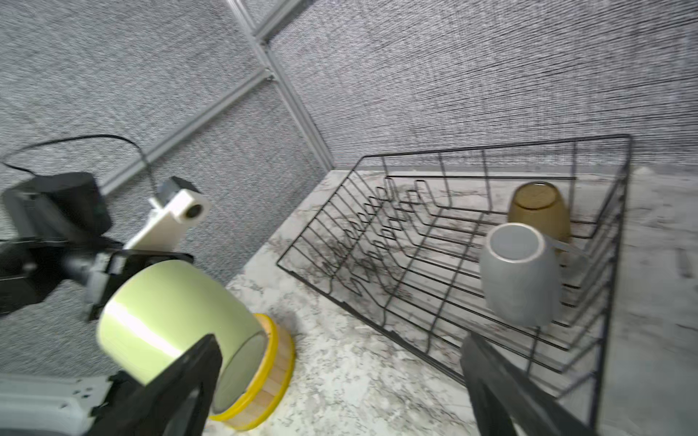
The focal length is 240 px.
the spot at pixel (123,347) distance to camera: 6.9 inches.
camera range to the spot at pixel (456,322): 14.0 inches.
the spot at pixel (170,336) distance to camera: 6.7 inches.
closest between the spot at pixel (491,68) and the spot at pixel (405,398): The spot at pixel (405,398).
